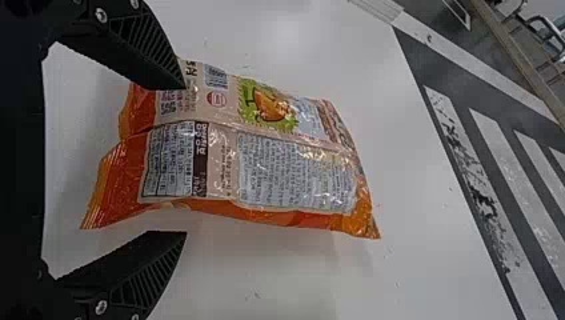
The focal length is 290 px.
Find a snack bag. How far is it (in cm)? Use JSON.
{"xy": [236, 150], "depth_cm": 21.3}
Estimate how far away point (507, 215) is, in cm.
223.3
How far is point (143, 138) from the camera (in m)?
0.19
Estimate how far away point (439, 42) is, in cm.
363.2
